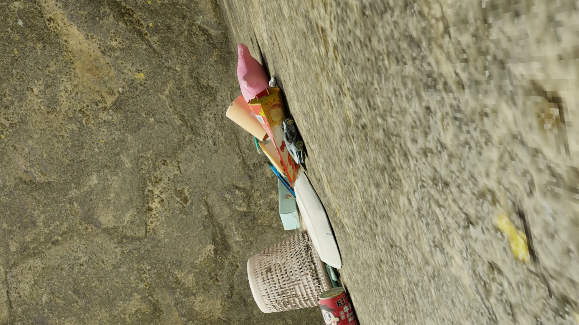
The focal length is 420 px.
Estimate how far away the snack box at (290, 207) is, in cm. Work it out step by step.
Endpoints: (279, 179), (289, 230)
Real size: about 15.8 cm
Size in pixels = sqrt((289 - 279)^2 + (230 - 179)^2) = 52 px
Depth = focal length * real size / size in pixels = 420 * 15.8 / 52 = 127.6 cm
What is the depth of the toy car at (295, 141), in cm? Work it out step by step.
Endpoints: (284, 120), (303, 163)
Real size: about 9.6 cm
Size in pixels = sqrt((303 - 284)^2 + (163 - 120)^2) = 47 px
Depth = focal length * real size / size in pixels = 420 * 9.6 / 47 = 85.8 cm
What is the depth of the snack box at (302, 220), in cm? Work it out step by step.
Endpoints: (300, 200), (308, 238)
Real size: about 11.2 cm
Size in pixels = sqrt((308 - 300)^2 + (238 - 200)^2) = 39 px
Depth = focal length * real size / size in pixels = 420 * 11.2 / 39 = 120.6 cm
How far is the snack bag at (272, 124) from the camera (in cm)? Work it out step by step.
Endpoints: (257, 94), (298, 173)
Real size: about 19.7 cm
Size in pixels = sqrt((298 - 257)^2 + (173 - 94)^2) = 89 px
Depth = focal length * real size / size in pixels = 420 * 19.7 / 89 = 93.0 cm
